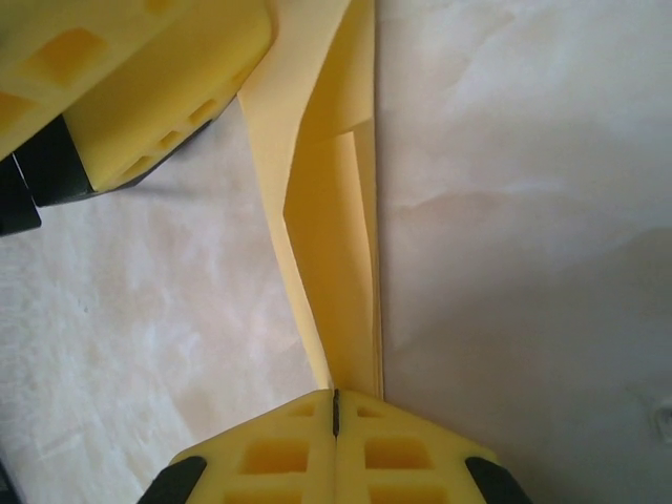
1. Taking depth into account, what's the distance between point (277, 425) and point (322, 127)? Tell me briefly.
It comes to 6.1 centimetres.
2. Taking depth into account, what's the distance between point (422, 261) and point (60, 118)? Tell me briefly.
It comes to 9.3 centimetres.
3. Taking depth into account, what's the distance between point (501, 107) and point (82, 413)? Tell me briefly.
It comes to 24.7 centimetres.
